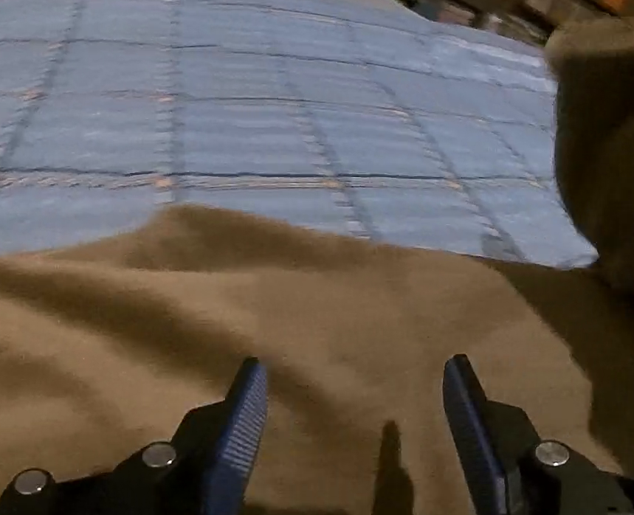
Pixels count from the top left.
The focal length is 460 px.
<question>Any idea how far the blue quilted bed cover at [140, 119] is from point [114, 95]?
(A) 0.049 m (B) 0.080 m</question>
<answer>A</answer>
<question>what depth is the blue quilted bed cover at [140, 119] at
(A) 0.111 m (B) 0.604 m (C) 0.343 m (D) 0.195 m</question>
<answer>C</answer>
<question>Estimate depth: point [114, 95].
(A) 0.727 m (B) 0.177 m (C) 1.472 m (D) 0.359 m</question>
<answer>D</answer>
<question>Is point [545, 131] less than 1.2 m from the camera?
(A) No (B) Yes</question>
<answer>B</answer>
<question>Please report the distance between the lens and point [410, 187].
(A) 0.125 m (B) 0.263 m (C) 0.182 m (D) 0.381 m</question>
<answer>D</answer>
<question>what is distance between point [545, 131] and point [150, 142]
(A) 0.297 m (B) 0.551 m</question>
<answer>B</answer>
